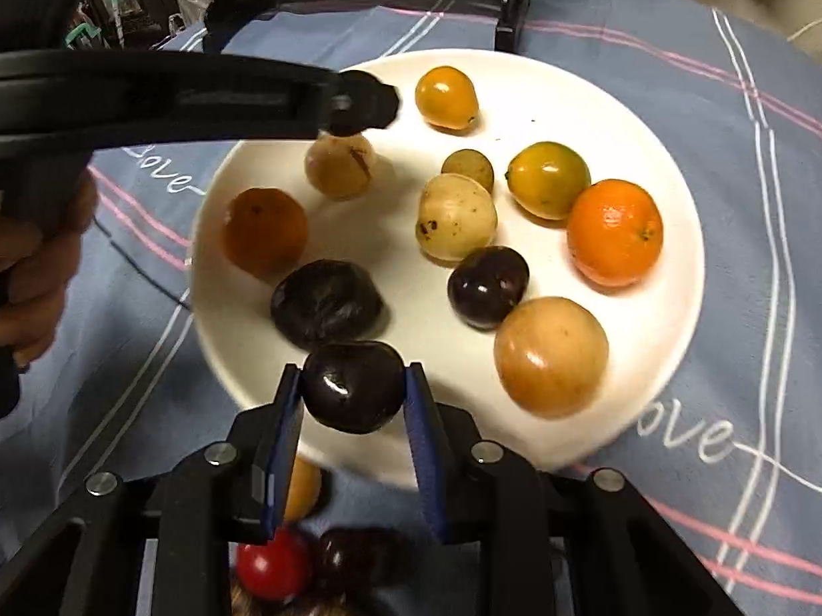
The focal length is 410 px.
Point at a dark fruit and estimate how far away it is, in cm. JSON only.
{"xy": [351, 383], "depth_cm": 11.0}
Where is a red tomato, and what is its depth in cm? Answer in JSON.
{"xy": [277, 572], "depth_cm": 12.1}
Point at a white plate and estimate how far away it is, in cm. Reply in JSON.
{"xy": [529, 99], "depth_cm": 22.6}
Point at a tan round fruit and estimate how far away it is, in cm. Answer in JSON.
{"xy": [551, 349], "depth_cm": 13.0}
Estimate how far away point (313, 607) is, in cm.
11.5
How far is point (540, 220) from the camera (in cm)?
19.4
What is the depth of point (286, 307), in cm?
17.5
